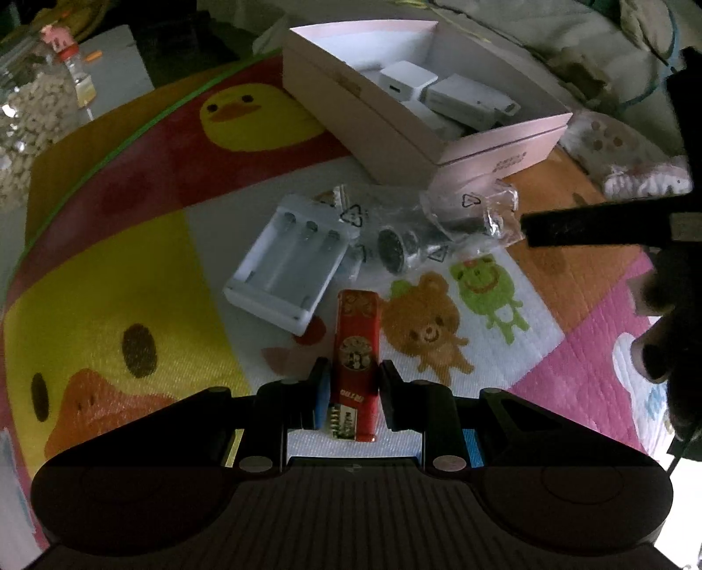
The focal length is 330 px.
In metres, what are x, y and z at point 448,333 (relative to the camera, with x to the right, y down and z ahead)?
(0.057, 0.026, 0.186)

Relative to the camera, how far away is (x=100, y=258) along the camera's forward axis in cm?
17.2

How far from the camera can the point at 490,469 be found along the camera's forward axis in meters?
0.055

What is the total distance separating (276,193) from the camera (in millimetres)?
214

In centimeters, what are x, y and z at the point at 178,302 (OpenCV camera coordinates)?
(-9.9, 0.7, 17.0)

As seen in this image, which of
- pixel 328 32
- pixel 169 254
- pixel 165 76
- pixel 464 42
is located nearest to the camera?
pixel 169 254

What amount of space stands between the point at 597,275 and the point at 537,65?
0.757 metres

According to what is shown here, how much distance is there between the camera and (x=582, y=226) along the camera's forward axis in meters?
0.124

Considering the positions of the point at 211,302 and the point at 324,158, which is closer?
the point at 211,302

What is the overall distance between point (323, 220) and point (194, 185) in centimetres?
10.4

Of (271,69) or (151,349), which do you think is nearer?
(151,349)

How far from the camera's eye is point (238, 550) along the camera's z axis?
3.5 cm

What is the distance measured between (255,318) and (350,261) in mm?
64

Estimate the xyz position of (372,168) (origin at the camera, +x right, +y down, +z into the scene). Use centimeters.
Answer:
(1.5, -8.8, 22.5)

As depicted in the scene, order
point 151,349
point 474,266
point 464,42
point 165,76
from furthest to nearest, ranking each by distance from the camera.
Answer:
point 165,76, point 464,42, point 474,266, point 151,349

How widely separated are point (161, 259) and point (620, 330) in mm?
343

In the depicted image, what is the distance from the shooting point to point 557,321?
0.199 m

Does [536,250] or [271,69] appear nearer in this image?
[536,250]

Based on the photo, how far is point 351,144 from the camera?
0.233 metres

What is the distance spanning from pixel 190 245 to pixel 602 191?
1.715 ft

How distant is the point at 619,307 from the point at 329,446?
0.255 meters

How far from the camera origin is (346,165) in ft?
0.769

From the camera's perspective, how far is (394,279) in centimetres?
19.7
